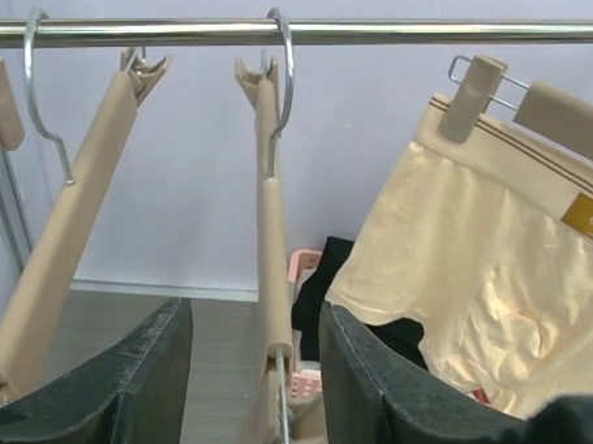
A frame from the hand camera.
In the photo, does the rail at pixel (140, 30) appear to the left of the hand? Yep.
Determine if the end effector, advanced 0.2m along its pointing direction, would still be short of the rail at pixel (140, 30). Nope.
